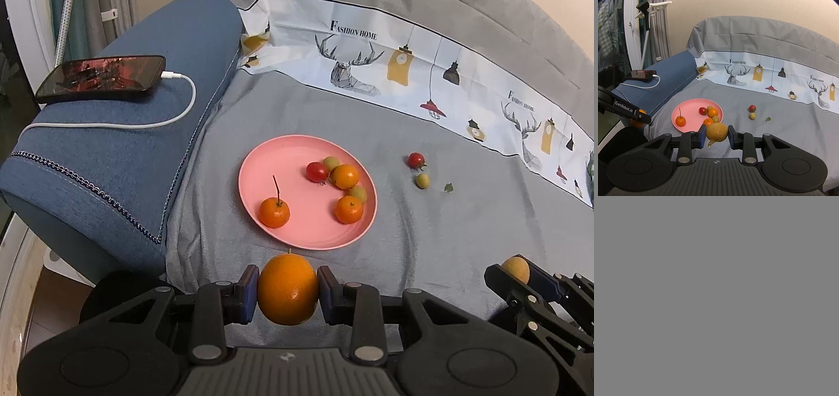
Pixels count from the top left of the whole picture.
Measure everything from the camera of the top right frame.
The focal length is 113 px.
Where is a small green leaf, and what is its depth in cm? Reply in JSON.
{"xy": [768, 119], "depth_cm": 42.9}
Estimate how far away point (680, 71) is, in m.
0.58
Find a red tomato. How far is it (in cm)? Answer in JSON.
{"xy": [752, 108], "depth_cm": 46.2}
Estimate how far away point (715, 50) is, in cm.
72.2
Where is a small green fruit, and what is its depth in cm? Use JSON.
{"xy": [752, 116], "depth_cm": 42.8}
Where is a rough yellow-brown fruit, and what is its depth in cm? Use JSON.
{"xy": [717, 132], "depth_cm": 12.9}
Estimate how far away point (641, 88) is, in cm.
35.4
